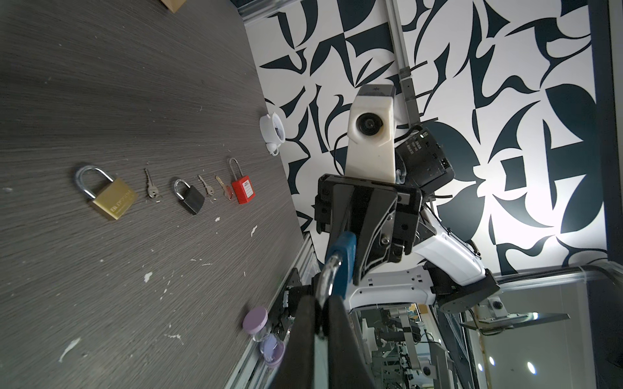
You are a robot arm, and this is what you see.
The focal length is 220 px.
Input: Give the pixel coordinates of a silver shackle. Answer "N/A" if you can't see it.
Output: (x=325, y=279)
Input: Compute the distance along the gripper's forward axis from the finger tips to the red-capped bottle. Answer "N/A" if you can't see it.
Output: N/A
Input: Give the pixel coordinates of the brass padlock. Answer "N/A" if you can't see it.
Output: (x=113, y=198)
